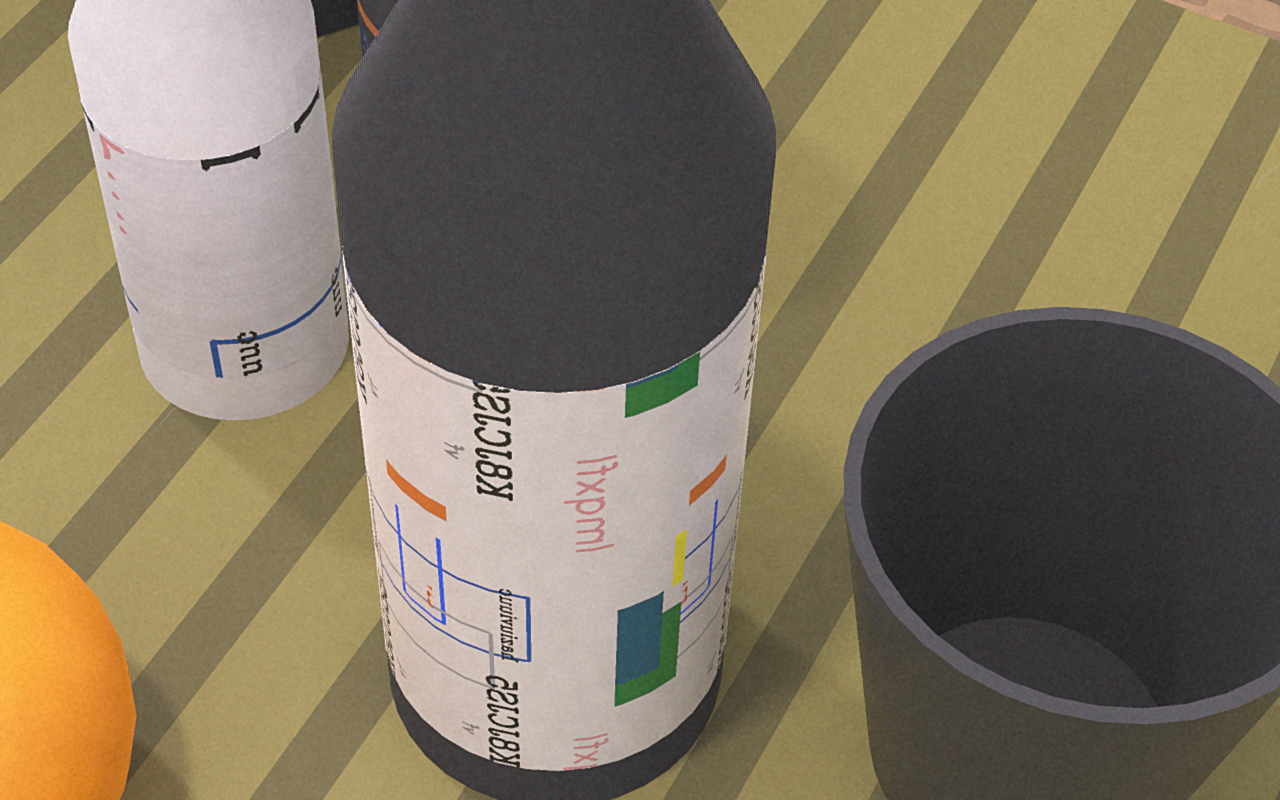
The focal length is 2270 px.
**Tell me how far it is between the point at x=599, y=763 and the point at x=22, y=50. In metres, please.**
0.26 metres.

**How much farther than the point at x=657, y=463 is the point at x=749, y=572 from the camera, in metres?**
0.12 metres.

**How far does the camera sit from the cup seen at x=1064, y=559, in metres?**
0.46 metres.

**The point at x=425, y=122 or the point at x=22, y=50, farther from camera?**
The point at x=22, y=50.

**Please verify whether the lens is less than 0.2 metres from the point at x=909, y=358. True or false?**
False.

